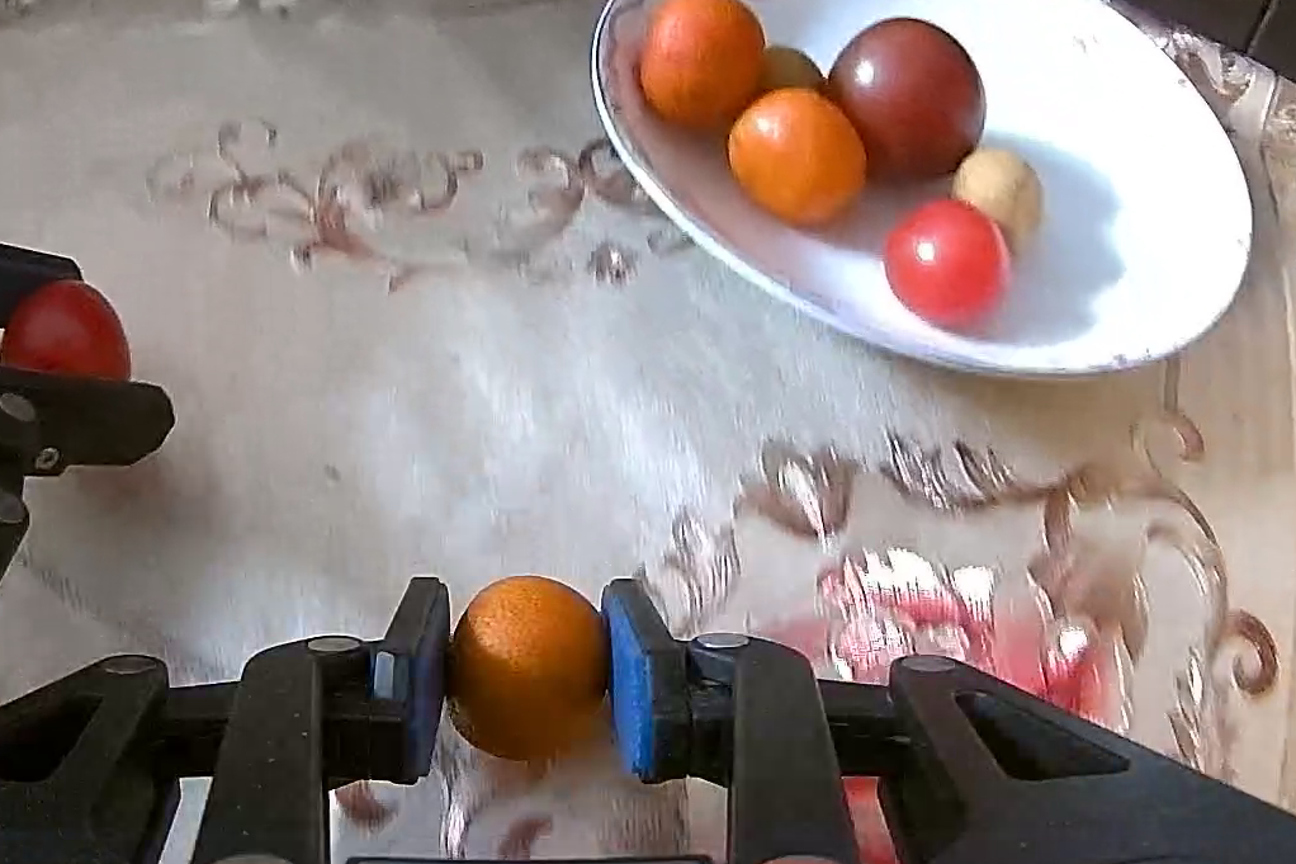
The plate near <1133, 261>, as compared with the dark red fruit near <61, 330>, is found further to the right in the image.
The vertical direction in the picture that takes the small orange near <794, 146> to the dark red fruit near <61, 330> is down.
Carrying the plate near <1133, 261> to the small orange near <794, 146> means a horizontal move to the left in the frame.
